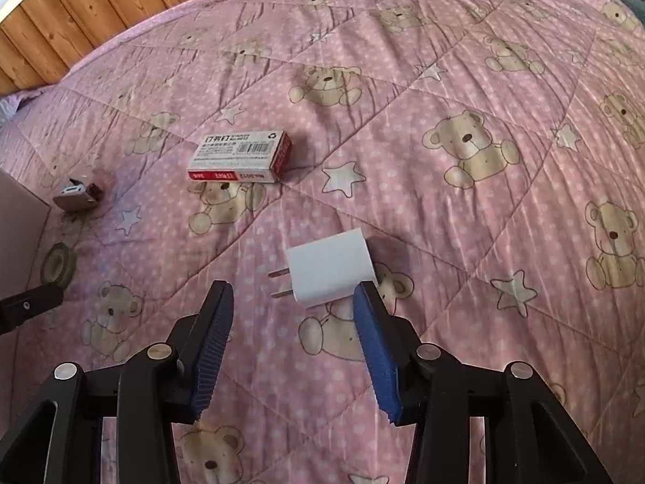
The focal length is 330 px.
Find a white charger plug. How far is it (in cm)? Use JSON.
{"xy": [330, 268], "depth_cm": 16.1}
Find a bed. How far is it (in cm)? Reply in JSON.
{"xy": [532, 77], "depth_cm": 20.2}
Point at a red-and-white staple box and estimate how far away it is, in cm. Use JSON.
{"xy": [241, 157], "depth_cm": 22.0}
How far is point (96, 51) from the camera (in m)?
0.505
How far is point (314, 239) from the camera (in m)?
0.190
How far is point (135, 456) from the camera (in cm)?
4.2
